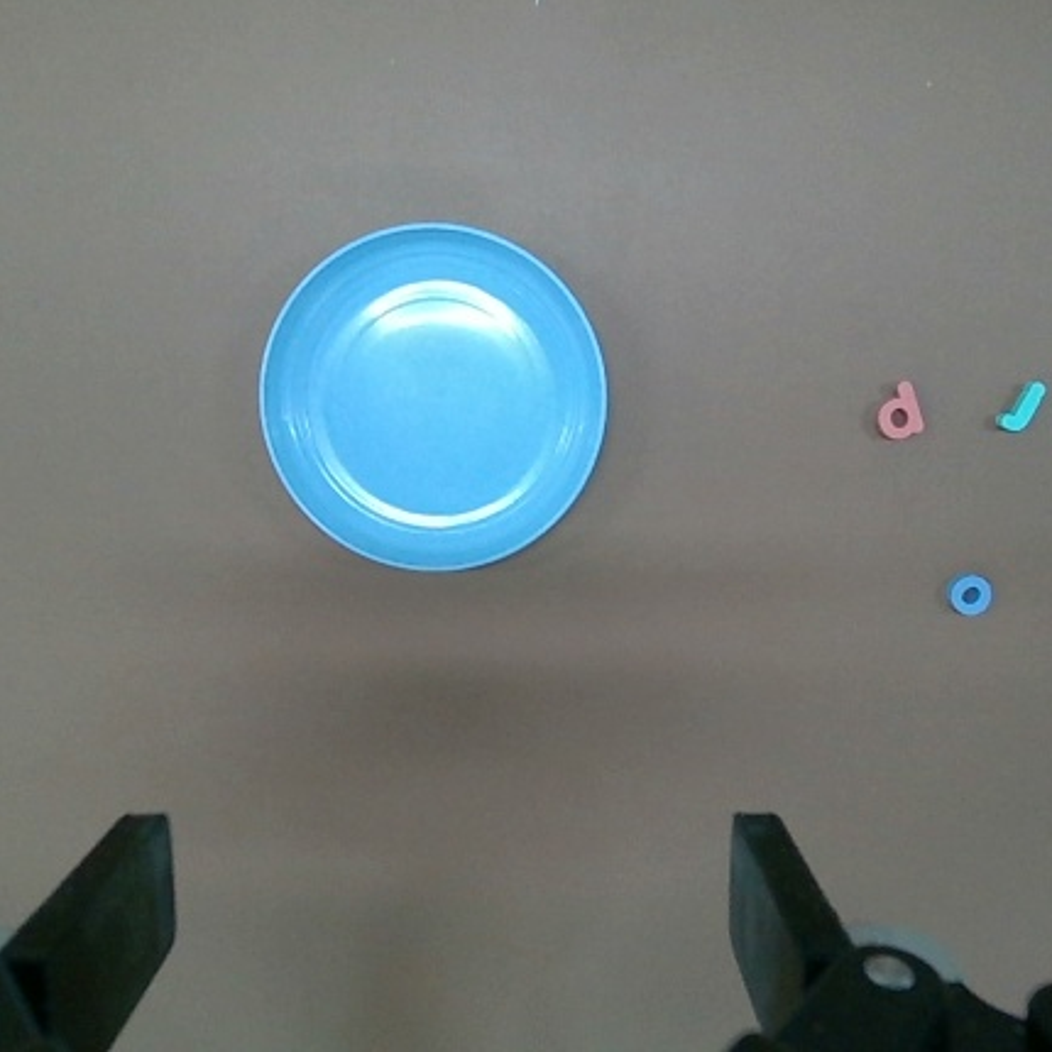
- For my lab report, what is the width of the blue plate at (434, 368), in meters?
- 0.196m wide.
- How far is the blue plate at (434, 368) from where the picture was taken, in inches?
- That's 21.8in.
